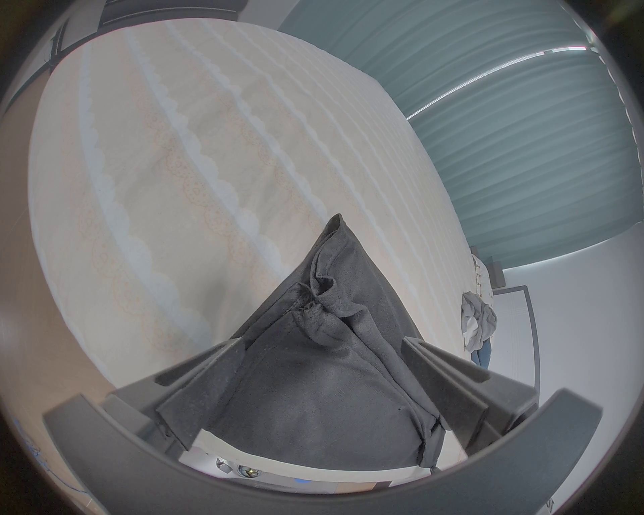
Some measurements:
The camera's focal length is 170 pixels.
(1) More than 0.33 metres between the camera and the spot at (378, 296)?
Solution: no
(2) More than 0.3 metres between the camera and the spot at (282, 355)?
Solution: no
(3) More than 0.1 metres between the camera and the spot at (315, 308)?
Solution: yes
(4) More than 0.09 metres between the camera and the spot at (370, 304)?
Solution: yes
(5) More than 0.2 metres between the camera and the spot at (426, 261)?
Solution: yes
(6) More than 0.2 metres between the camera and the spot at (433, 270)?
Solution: yes
